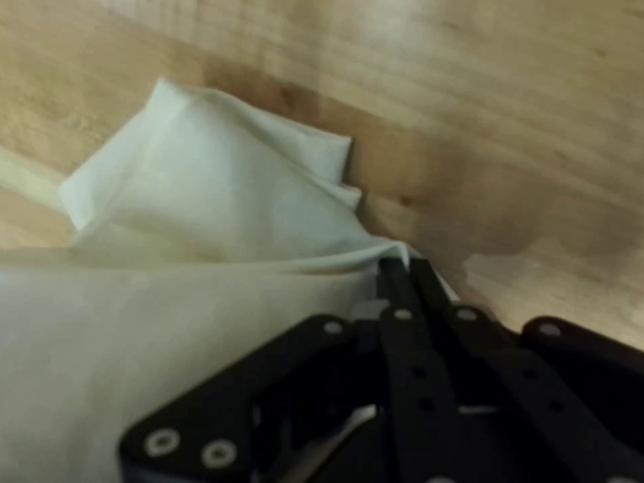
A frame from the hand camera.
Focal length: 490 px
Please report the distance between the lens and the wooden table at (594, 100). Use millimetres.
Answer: 120
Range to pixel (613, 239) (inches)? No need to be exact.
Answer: 6
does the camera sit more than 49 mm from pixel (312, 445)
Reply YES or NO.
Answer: YES
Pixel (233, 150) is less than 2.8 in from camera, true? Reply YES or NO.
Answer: NO
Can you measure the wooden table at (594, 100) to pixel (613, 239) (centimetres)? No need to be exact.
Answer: 4
